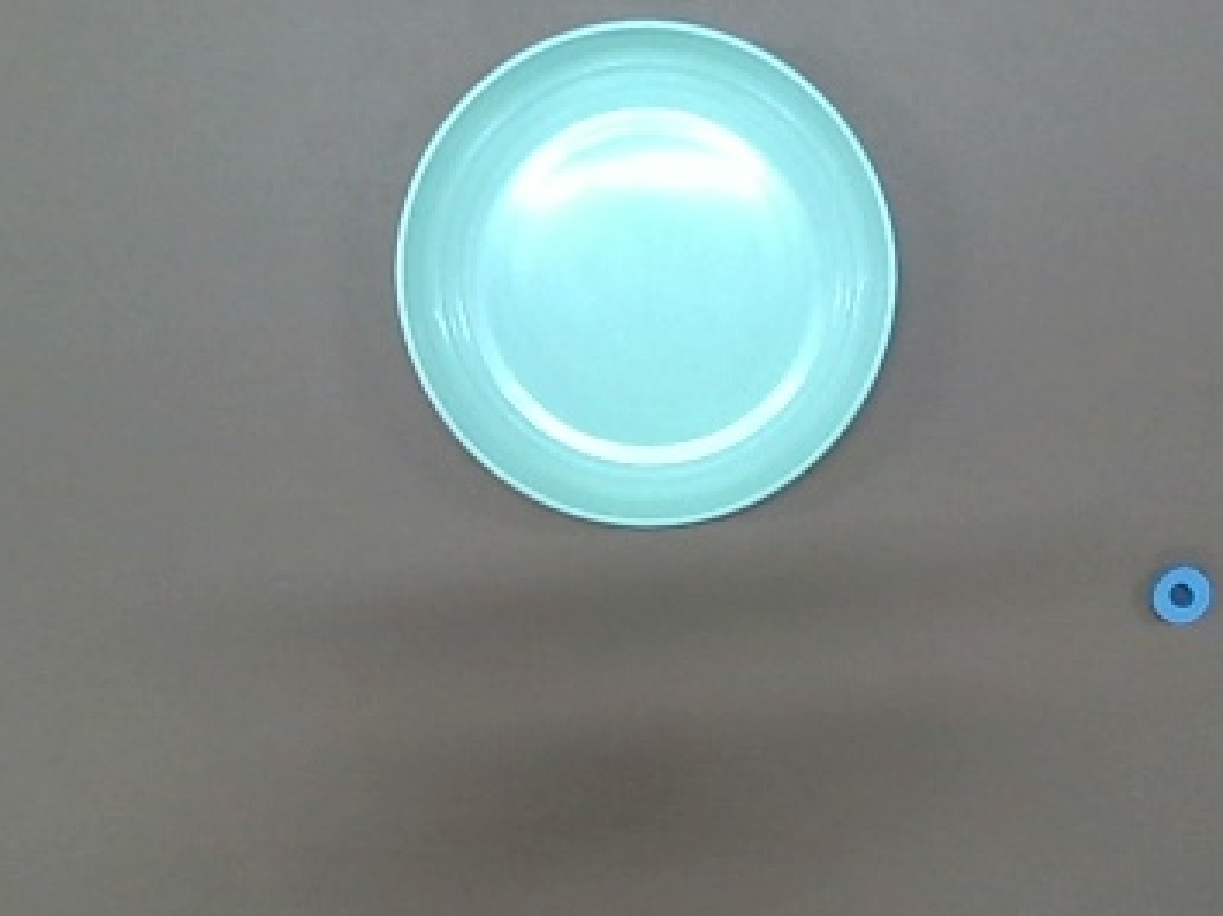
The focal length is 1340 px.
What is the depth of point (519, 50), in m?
0.533
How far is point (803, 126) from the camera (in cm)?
52.4
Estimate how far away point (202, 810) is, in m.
0.585
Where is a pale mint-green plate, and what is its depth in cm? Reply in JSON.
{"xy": [651, 267], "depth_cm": 54.2}
